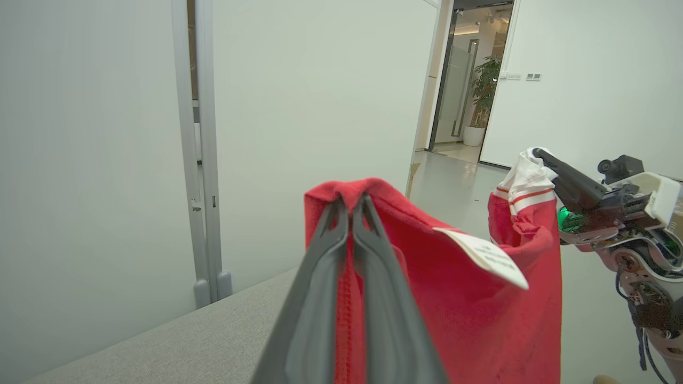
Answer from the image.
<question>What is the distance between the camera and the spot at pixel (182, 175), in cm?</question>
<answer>67.5 centimetres.</answer>
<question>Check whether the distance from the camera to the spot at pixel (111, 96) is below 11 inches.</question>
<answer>Nope.</answer>
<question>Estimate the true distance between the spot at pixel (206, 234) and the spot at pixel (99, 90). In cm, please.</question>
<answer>43.6 centimetres.</answer>
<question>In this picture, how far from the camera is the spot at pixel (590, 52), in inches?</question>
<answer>119.7 inches.</answer>
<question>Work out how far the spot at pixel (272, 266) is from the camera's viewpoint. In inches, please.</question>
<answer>37.9 inches.</answer>
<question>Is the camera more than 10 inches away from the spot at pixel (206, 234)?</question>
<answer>Yep.</answer>
